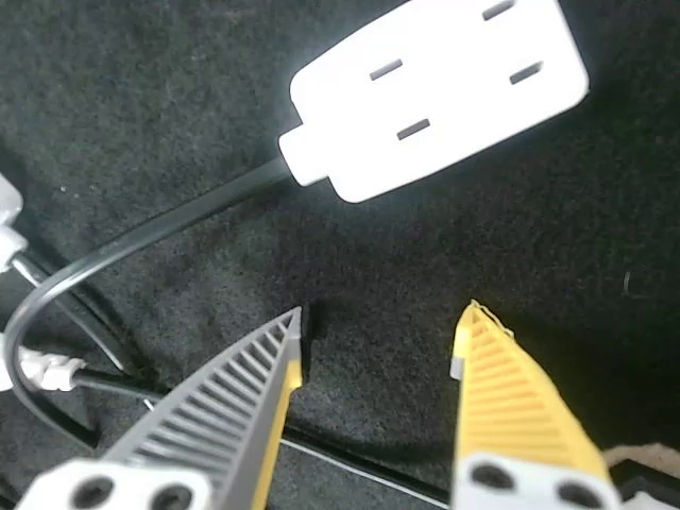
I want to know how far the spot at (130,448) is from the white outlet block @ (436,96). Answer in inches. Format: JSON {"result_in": 3}
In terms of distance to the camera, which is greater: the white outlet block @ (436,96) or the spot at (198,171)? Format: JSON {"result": "spot at (198,171)"}
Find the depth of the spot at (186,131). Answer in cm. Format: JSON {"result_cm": 12}
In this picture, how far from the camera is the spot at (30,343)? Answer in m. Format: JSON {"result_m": 0.15}
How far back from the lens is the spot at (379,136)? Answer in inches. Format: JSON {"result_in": 4}
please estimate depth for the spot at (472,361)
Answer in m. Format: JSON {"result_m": 0.10}
